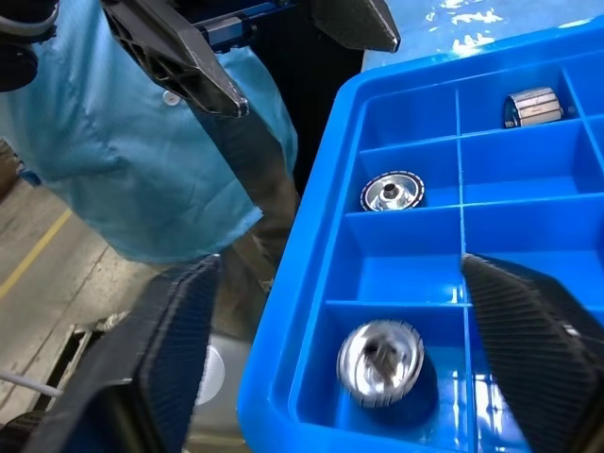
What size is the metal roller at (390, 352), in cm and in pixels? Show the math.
True span ≈ 3.5 cm
Edges: (348, 391), (415, 330)
Apparent span = √((415 − 348)² + (391 − 330)²) = 91 px
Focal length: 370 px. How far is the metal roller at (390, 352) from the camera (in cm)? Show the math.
Depth = focal length × true span ÷ apparent span = 370 × 3.5 ÷ 91 = 14.2 cm
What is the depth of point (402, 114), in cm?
23.5
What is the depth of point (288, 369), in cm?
13.7
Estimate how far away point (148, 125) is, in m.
0.47
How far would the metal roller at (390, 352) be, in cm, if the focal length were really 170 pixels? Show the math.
Depth = focal length × true span ÷ apparent span = 170 × 3.5 ÷ 91 = 6.5 cm
